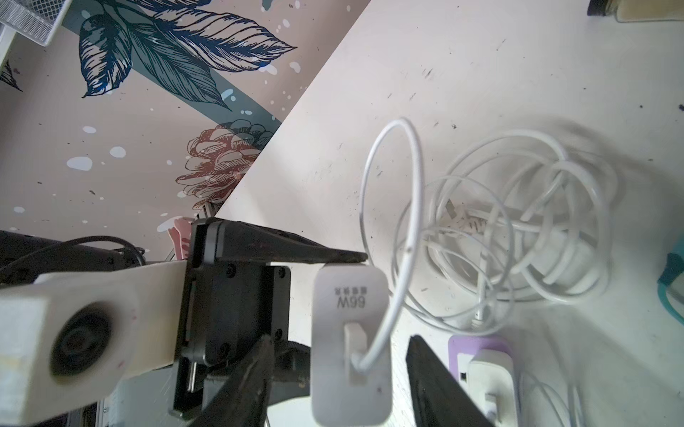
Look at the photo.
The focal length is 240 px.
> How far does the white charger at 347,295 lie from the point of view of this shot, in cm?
8.7 cm
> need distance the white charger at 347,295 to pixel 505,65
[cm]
34.2 cm
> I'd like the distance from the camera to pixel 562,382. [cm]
19.4 cm
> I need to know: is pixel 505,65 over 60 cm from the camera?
No
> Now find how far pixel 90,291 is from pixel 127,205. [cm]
59.7 cm
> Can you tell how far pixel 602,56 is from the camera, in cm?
23.8 cm
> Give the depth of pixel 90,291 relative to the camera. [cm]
8.1 cm
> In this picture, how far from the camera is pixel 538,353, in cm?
20.7 cm
